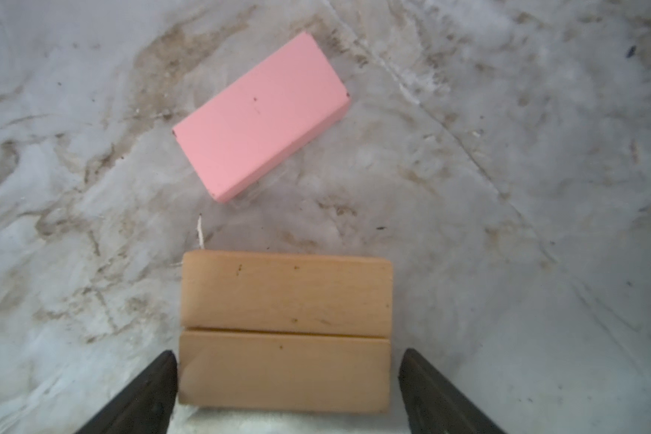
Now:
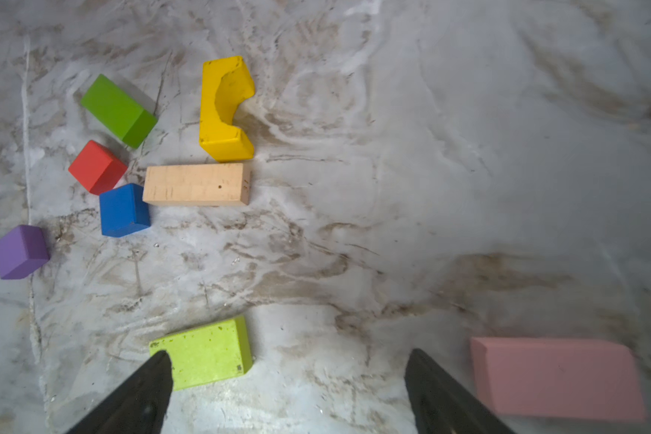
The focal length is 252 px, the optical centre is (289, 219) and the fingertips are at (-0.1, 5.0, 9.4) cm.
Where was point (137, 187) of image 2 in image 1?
out of view
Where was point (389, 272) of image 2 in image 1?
[69, 128]
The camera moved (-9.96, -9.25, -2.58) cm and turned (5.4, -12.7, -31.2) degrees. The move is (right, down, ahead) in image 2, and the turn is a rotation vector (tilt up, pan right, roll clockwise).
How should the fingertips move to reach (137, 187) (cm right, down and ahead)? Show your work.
Match in image 1: out of view, so can't triangulate
Depth by eye ≈ 18.8 cm
Right of the camera ≈ -11.4 cm
Down from the camera ≈ -2.2 cm
Offset = (right, down, depth) − fingertips = (-11.4, -2.2, 18.8) − (-0.1, 5.0, 9.4) = (-11.3, -7.2, 9.4) cm
Between the fingers? no
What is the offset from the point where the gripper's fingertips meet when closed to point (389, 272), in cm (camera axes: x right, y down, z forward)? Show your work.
Match in image 1: (69, 128)
Lens distortion: small
Without the rotation = (69, 128) rotated by (-5.4, 12.7, 31.2) degrees = (214, 92)
Parallax in y = 92 − 272 = -180 px
Pixels from centre = 92 − 219 = -127 px
Depth = (focal length × move down − pixels from centre × move ahead) / parallax = (252 × (-9.25) − (-127) × (-2.58)) / (-180) = (-2331 − 327.66) / (-180) = -2658.66 / (-180) = 14.8 cm
Right of the camera ≈ 5.9 cm
Down from the camera ≈ 2.9 cm
Offset = (right, down, depth) − fingertips = (5.9, 2.9, 14.8) − (-0.1, 5.0, 9.4) = (6.0, -2.1, 5.4) cm
Between the fingers? no
